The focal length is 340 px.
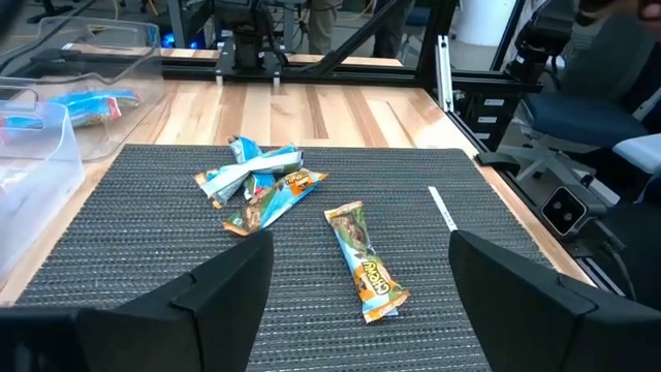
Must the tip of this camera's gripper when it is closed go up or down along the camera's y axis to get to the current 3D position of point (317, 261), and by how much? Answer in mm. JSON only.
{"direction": "down", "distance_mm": 51}

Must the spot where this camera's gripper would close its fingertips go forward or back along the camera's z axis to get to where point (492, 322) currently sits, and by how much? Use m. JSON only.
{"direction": "back", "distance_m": 0.027}

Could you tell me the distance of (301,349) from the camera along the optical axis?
258 millimetres

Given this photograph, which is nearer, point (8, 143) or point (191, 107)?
point (8, 143)

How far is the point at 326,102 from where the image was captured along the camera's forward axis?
0.60 meters

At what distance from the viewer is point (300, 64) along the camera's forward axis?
0.68 m

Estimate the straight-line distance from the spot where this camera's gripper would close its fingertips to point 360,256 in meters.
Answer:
0.20

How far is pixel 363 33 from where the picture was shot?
0.61m

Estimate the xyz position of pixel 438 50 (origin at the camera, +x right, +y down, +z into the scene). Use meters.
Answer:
(0.201, -0.267, 0.635)

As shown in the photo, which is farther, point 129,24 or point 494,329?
point 129,24

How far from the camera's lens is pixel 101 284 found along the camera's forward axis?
281 millimetres

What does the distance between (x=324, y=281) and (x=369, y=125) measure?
31.6 cm

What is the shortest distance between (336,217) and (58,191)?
0.29 metres

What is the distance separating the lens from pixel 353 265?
0.994ft

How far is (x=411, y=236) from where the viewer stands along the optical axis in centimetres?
36.5

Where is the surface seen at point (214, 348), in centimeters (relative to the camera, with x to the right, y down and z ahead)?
(-2.4, 3.1, 6.6)

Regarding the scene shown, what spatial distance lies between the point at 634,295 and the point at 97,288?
1.738 ft

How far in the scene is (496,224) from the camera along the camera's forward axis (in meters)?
0.39

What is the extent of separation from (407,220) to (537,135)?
5.353 feet

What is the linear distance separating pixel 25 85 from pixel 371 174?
38.9 cm

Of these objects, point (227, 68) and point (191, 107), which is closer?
point (191, 107)

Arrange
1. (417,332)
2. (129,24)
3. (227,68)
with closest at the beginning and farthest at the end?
(417,332)
(129,24)
(227,68)

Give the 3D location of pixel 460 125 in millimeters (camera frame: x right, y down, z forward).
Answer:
(225, -114, 591)

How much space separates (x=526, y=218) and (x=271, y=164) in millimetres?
318

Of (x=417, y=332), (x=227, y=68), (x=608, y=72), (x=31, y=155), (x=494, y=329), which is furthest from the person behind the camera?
(x=608, y=72)

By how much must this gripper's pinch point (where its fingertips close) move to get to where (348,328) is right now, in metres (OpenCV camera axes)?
(0.003, 0.095, 0.166)

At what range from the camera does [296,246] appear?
337 mm
